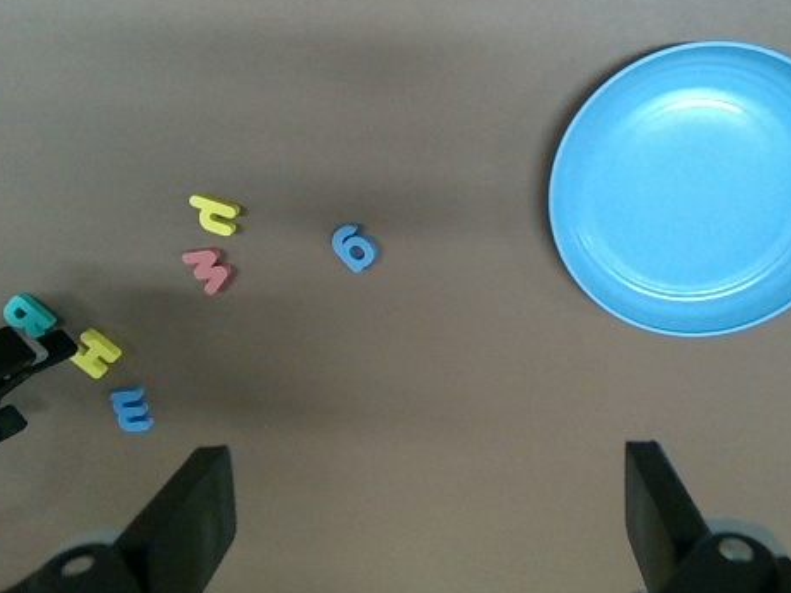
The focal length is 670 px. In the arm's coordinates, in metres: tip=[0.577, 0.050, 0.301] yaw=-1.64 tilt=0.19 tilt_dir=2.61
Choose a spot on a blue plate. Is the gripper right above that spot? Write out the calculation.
Blue plate: at (705, 191)
Going straight down, the gripper lands at: (492, 171)
Error right in the picture: about 0.143 m
Error up in the picture: about -0.012 m
Picture right, in the arm's axes = (cos(yaw), sin(yaw)) = (cos(-1.64), sin(-1.64)) = (-0.069, -0.998)
Picture up, in the arm's axes = (-sin(yaw), cos(yaw)) = (0.998, -0.069)
Move = error right * picture right + error up * picture up = 0.143 * (-0.069, -0.998) + (-0.012) * (0.998, -0.069) = (-0.022, -0.142) m
New position = tip + move = (0.577, 0.050) + (-0.022, -0.142) = (0.555, -0.092) m
Length of the move = sqrt((-0.022)^2 + (-0.142)^2) = 0.144 m
Lined up (within 0.02 m)? 0.144 >= 0.02, so no
